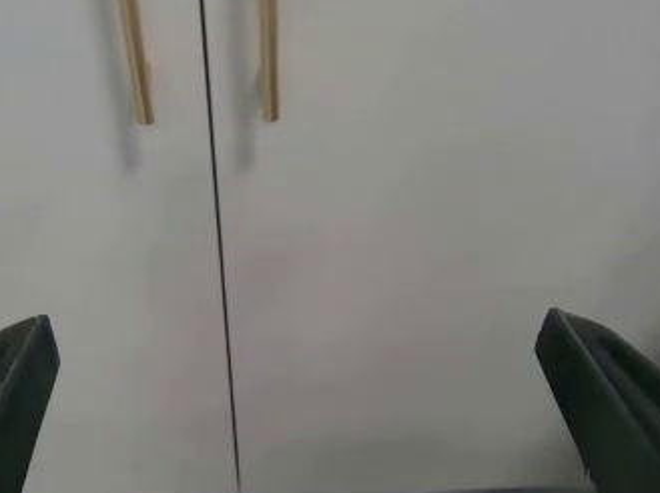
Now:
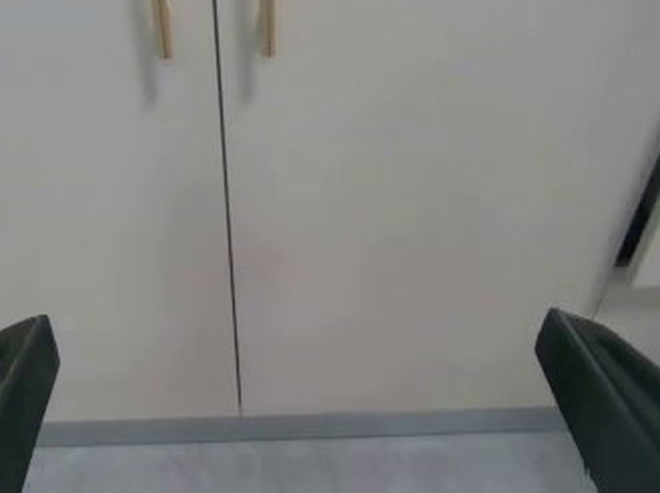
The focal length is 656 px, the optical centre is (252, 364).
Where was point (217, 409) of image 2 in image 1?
[212, 489]
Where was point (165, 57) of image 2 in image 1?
[147, 122]
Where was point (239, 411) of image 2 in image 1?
[237, 491]
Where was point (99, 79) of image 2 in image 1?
[67, 144]
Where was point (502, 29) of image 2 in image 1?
[555, 85]
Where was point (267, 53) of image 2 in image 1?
[271, 117]
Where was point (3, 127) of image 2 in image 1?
out of view
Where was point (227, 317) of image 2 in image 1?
[223, 398]
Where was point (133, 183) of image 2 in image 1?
[111, 259]
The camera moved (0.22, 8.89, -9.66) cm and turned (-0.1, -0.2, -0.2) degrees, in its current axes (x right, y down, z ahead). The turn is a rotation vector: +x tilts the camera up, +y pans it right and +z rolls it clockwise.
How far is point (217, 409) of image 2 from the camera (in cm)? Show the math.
In image 1: (212, 489)
Lens distortion: small
With the camera's turn undone = (212, 489) rotated by (0.1, 0.2, 0.2) degrees = (214, 488)
Parallax in y = 488 − 409 = 79 px
Pixels from centre = 488 − 364 = 124 px
Depth = (focal length × move down − pixels from centre × move ahead) ÷ parallax = (656 × 8.89 − 124 × (-9.66)) ÷ 79 = (5831.84 − (-1197.84)) ÷ 79 = 7029.68 ÷ 79 = 89.0 cm
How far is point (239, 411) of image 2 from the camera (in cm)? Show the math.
In image 1: (237, 491)
Lens distortion: small
With the camera's turn undone = (237, 491) rotated by (0.1, 0.2, 0.2) degrees = (239, 490)
Parallax in y = 490 − 411 = 79 px
Pixels from centre = 490 − 364 = 126 px
Depth = (focal length × move down − pixels from centre × move ahead) ÷ parallax = (656 × 8.89 − 126 × (-9.66)) ÷ 79 = (5831.84 − (-1217.16)) ÷ 79 = 7049 ÷ 79 = 89.2 cm
